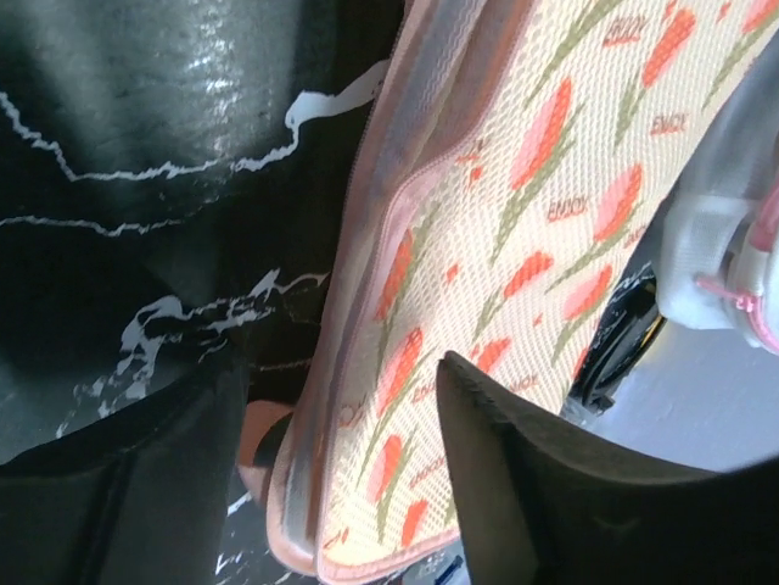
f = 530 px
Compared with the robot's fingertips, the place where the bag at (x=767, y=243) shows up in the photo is higher.
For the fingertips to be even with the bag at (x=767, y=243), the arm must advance 8.6 centimeters.
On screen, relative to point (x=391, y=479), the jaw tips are higher.
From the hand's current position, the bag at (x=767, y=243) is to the right.
